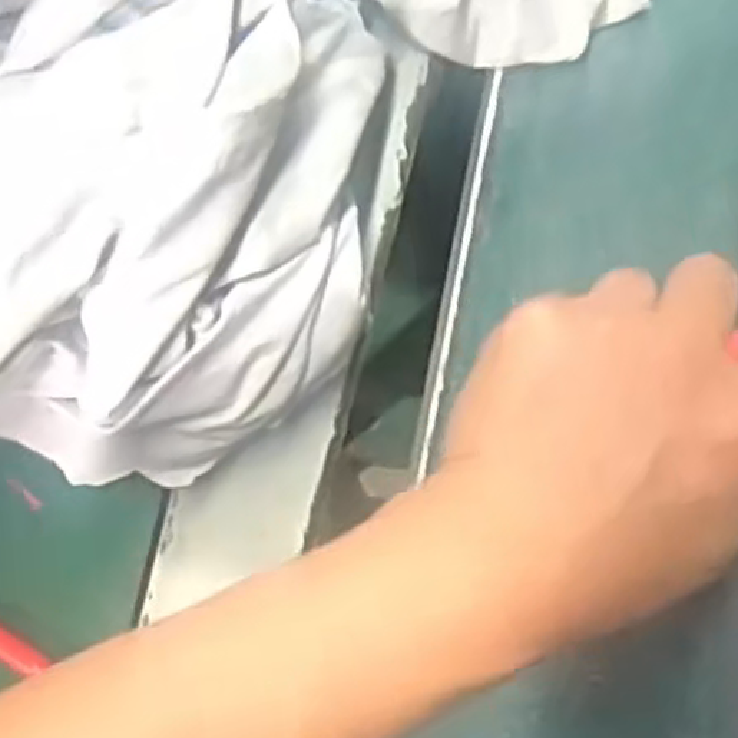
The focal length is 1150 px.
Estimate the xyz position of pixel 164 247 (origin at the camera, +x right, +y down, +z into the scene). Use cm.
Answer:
(-5.1, -3.1, 28.2)

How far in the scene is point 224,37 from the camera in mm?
315

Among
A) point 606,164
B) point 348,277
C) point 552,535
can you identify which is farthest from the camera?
point 606,164

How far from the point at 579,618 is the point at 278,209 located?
13.2 cm

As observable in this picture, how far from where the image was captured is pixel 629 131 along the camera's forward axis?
0.382 metres

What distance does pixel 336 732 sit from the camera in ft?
0.805

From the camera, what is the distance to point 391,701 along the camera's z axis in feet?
0.822

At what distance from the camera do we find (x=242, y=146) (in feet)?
0.943

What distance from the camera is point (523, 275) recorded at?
386mm

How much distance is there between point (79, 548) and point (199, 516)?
4.0 centimetres

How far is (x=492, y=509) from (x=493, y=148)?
0.157 metres

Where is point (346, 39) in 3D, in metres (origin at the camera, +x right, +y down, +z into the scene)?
(-0.007, -0.097, 0.331)

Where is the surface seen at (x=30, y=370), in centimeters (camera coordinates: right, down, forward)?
(-9.4, 0.0, 31.2)

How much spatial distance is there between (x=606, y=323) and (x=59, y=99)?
16.3 centimetres

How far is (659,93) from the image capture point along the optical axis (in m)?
0.382

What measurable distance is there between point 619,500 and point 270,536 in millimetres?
144

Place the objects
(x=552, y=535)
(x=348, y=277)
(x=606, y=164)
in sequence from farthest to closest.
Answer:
1. (x=606, y=164)
2. (x=348, y=277)
3. (x=552, y=535)

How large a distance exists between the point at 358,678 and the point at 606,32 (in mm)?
231

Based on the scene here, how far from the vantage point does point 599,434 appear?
0.267m

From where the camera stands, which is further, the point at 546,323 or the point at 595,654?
the point at 595,654

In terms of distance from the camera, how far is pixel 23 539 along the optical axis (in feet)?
1.210

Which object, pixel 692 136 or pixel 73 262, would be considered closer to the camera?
pixel 73 262
